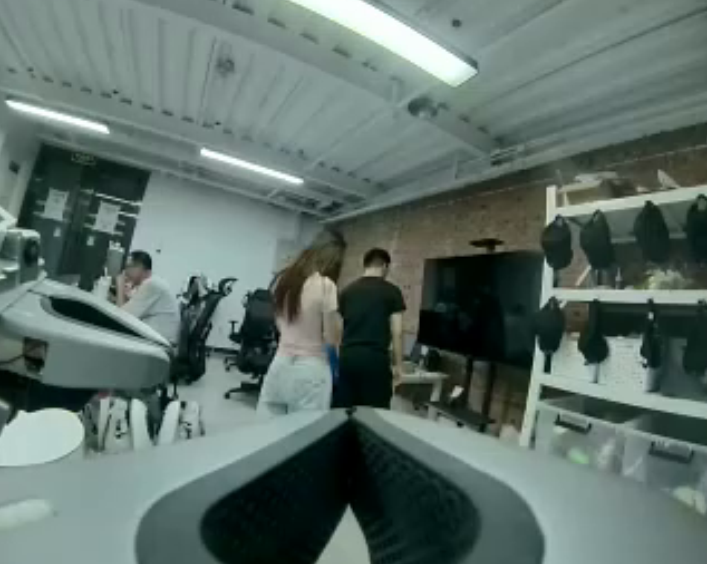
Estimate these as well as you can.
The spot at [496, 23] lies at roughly 148 centimetres from the camera.
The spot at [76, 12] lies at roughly 162 centimetres from the camera.
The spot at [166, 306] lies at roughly 244 centimetres from the camera.
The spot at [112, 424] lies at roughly 161 centimetres from the camera.
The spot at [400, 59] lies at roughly 197 centimetres from the camera.
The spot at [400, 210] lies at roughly 401 centimetres from the camera.
